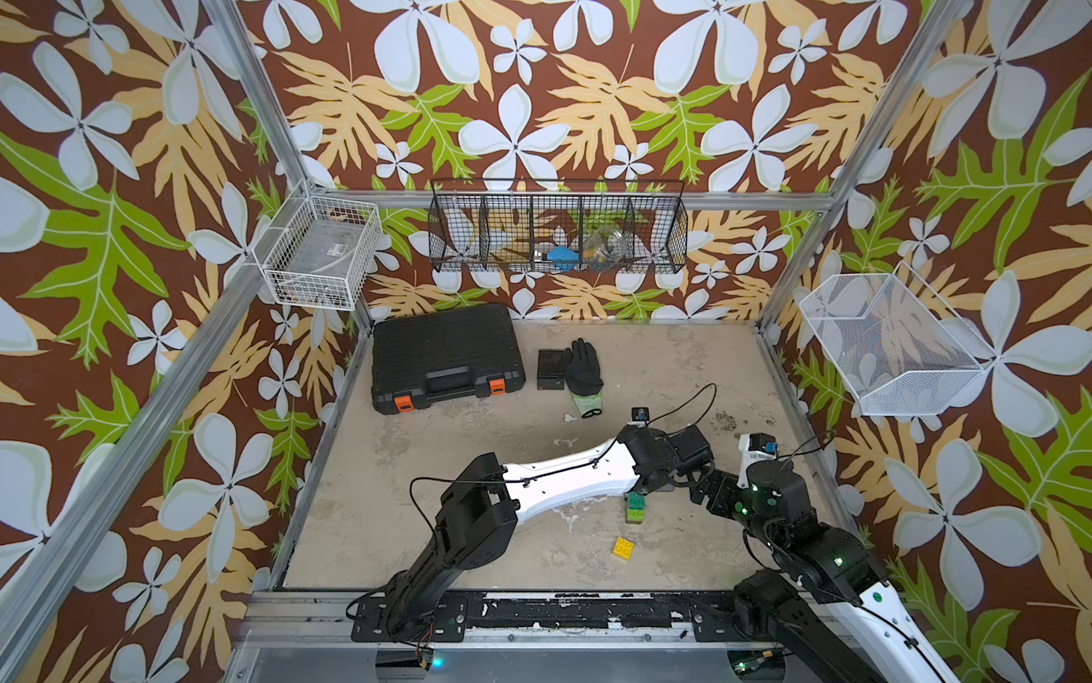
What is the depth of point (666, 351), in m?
1.17
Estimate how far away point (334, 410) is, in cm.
109.5
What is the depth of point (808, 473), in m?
0.95
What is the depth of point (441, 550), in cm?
53.8
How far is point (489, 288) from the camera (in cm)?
117.4
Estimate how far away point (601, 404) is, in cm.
103.8
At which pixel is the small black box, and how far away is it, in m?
(552, 366), 1.093 m
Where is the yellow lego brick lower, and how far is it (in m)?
(624, 548), 0.819 m
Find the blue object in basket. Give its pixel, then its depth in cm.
(566, 259), 95.4 cm
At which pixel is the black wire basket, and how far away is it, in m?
(484, 226), 0.985 m
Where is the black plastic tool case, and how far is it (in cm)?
(451, 353), 108.5 cm
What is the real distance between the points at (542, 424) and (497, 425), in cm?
11.0
